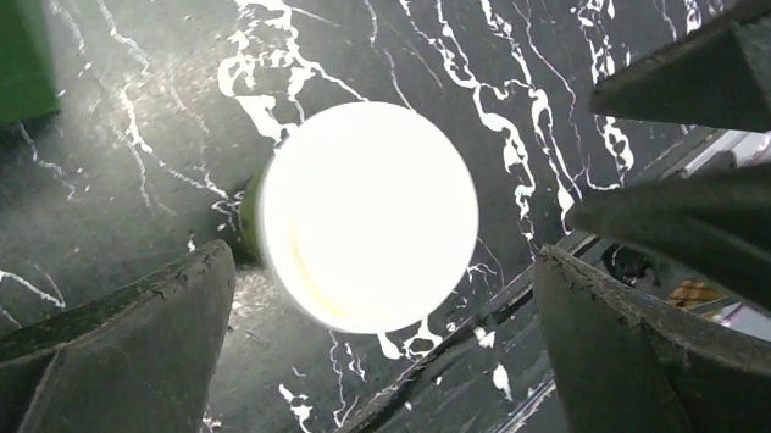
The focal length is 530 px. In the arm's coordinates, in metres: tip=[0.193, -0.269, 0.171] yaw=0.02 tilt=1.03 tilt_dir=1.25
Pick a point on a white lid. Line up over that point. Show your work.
White lid: pixel (366, 205)
Spot straight below the gripper: (329, 249)
Gap right in the picture ~ 0.014 m
Gap up in the picture ~ 0.016 m
Picture right, in the arm's axes = (cos(yaw), sin(yaw)) = (cos(0.02), sin(0.02)) = (1.000, 0.020)
Picture up, in the arm's axes = (-sin(yaw), cos(yaw)) = (-0.020, 1.000)
Move = gap right * picture right + gap up * picture up = 0.014 * (1.000, 0.020) + 0.016 * (-0.020, 1.000) = (0.014, 0.016) m
New position = tip + move = (0.193, -0.269) + (0.014, 0.016) = (0.207, -0.253) m
Length of the move = sqrt(0.014**2 + 0.016**2) = 0.021 m
Lined up to begin with (within 0.02 m)? 0.021 >= 0.02, so no
